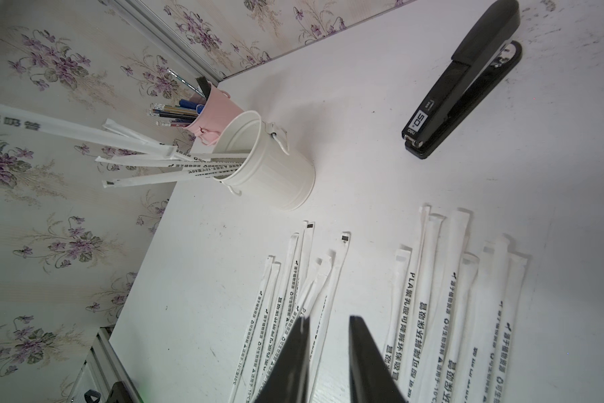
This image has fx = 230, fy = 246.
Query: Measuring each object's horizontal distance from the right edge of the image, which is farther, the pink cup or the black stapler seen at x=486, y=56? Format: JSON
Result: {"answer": "the pink cup"}
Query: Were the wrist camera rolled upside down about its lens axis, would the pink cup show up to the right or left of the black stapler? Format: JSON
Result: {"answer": "right"}
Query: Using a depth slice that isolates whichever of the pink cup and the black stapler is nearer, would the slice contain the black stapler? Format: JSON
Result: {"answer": "yes"}
